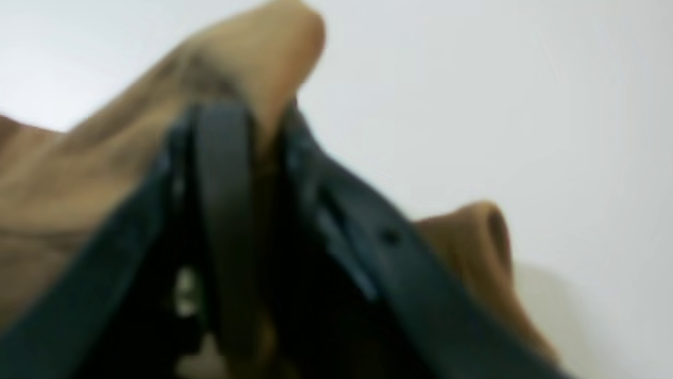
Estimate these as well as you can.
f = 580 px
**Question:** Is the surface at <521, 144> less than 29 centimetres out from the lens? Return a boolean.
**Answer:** True

